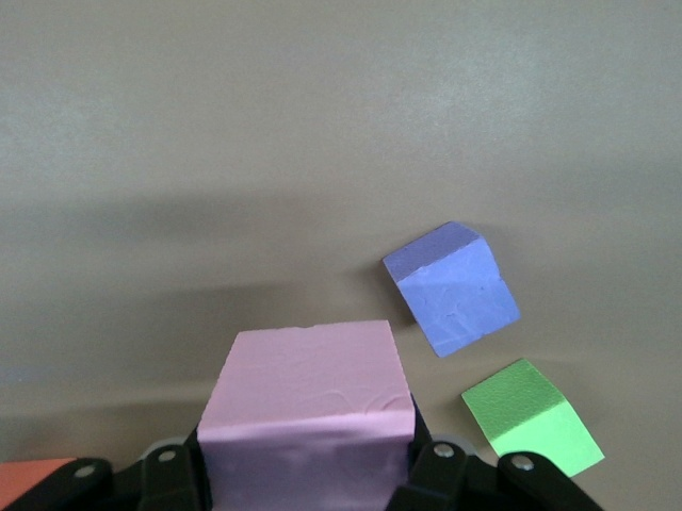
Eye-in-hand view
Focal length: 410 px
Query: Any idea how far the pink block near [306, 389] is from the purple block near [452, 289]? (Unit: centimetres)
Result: 15
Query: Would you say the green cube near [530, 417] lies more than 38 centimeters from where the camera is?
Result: no
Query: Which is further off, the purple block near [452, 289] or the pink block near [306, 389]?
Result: purple block
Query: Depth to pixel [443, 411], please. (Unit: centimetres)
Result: 33
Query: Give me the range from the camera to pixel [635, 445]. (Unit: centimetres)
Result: 35
